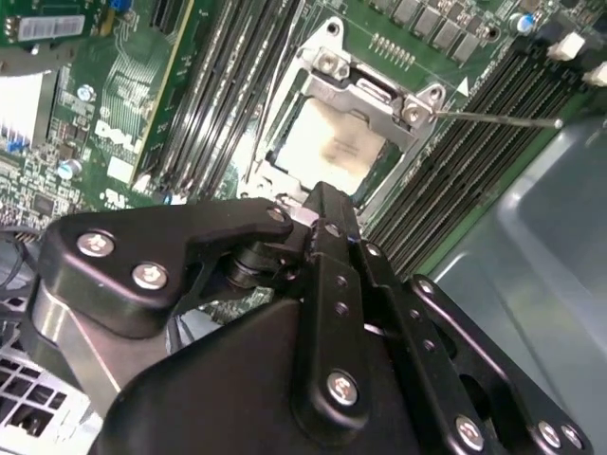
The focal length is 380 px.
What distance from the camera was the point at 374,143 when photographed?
0.18 meters

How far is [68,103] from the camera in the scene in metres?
0.19

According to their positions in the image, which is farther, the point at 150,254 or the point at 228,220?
the point at 228,220

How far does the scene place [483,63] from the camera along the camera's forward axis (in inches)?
6.72

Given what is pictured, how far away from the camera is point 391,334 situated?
93mm

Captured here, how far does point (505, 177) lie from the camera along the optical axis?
197mm

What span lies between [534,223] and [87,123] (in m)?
0.23

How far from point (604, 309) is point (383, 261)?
8.0cm

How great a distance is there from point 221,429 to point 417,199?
17.2 centimetres

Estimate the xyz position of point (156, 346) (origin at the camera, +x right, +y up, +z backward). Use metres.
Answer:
(-0.028, -0.023, -0.072)

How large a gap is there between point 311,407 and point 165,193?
0.527ft

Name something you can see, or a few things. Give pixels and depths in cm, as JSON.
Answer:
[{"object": "cpu", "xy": [332, 147], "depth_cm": 18.7}]

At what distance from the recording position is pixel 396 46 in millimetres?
169

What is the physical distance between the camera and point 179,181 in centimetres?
20.2

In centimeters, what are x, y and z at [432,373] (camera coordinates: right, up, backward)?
(2.8, -3.1, -7.9)

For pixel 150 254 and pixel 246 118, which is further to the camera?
pixel 246 118

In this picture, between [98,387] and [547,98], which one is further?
[547,98]

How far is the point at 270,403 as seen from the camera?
0.06 m
